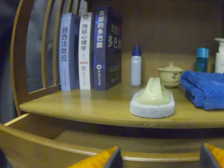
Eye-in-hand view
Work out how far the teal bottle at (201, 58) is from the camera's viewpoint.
Approx. 16.0 in

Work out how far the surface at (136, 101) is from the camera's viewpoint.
Approx. 9.7 in

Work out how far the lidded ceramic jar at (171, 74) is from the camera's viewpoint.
Approx. 16.5 in

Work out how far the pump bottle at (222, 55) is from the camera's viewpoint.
Approx. 15.3 in

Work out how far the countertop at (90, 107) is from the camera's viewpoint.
Approx. 11.5 in

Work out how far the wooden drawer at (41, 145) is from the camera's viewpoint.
Approx. 6.8 in

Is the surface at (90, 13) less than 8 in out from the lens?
No

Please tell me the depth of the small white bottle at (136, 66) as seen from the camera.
Approx. 18.2 in

